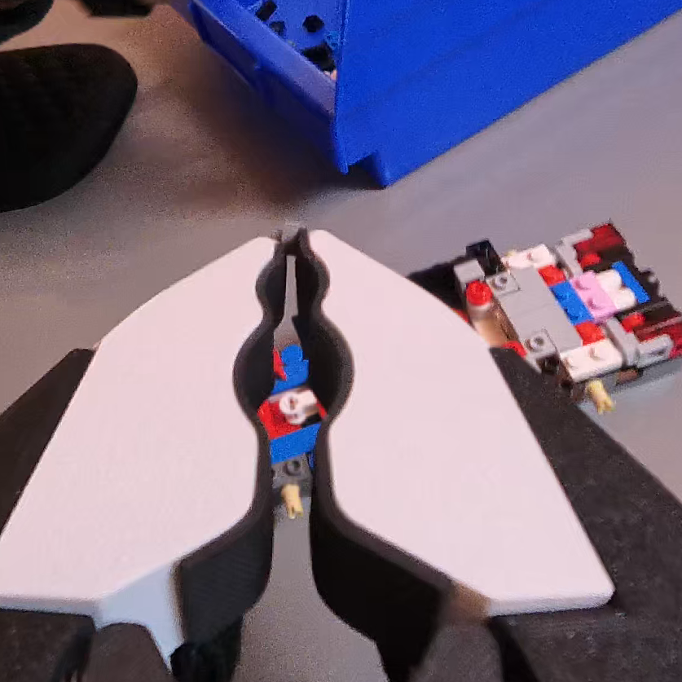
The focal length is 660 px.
Comparing how far pixel x=530, y=609 and pixel x=469, y=222 are from the camera, the nearer is pixel x=530, y=609.
The depth of pixel x=288, y=109 is 26.6 cm.
Pixel x=620, y=134 and pixel x=385, y=631 are 25.3 cm apart.
Measured point to point, pixel x=469, y=222 and pixel x=32, y=507 are 21.8 cm apart.
